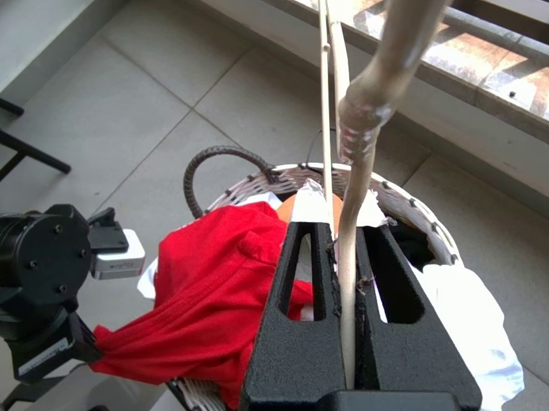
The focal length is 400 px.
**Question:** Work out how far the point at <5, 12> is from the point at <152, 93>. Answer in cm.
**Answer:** 50.6 cm

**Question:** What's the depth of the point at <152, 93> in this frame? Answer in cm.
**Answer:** 118.7 cm

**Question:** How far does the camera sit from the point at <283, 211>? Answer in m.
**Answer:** 0.492 m

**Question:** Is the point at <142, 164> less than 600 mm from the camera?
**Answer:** No

